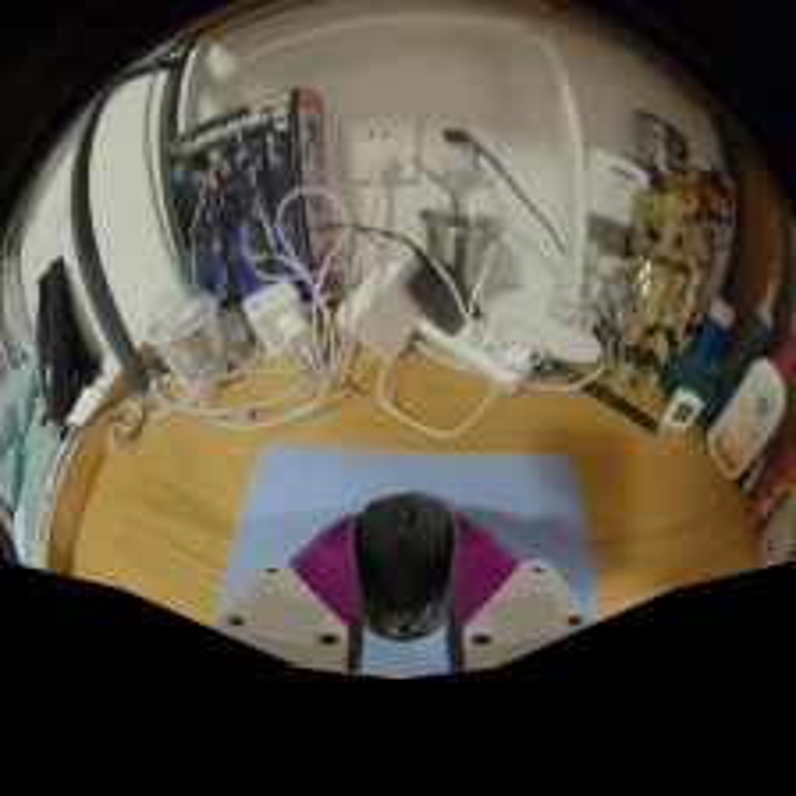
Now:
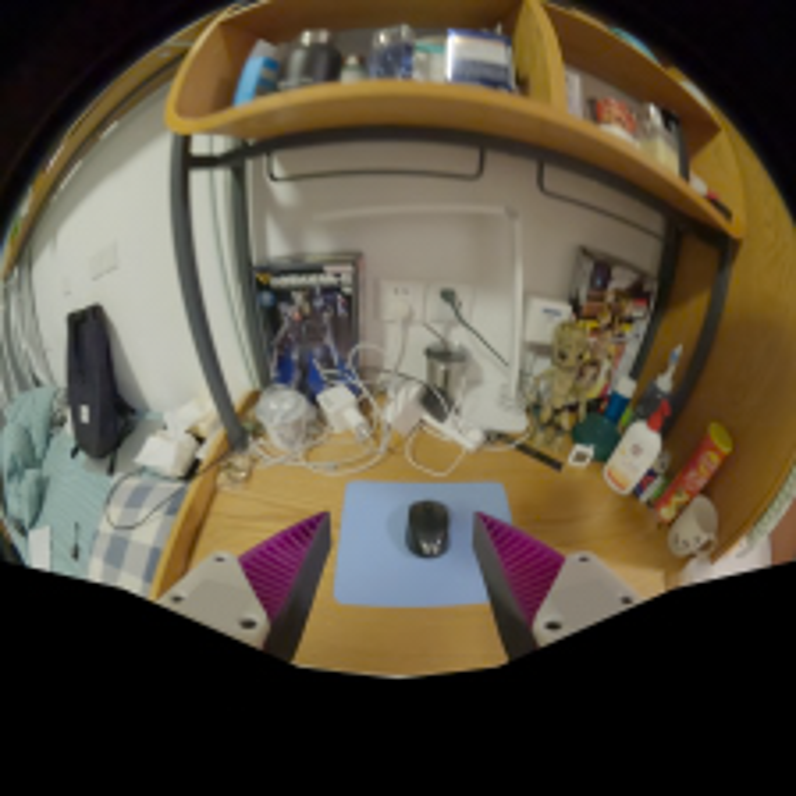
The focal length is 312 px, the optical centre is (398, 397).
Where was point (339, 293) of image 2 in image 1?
[270, 133]
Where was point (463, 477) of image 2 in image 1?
[493, 443]
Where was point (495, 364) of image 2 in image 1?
[540, 251]
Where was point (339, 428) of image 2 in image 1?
[273, 348]
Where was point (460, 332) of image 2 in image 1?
[479, 195]
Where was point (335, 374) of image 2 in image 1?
[270, 262]
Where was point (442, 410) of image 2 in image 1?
[454, 311]
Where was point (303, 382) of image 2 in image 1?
[232, 285]
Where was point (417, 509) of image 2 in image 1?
[375, 526]
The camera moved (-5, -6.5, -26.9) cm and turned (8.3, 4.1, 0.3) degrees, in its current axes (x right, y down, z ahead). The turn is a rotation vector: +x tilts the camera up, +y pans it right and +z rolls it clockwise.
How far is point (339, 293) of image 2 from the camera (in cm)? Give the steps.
Same point in image 1: (270, 133)
Lens distortion: too large to triangulate
Depth by eye ≈ 50.3 cm
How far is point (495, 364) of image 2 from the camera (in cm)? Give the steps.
Same point in image 1: (540, 251)
Lens distortion: too large to triangulate
Depth by eye ≈ 66.7 cm
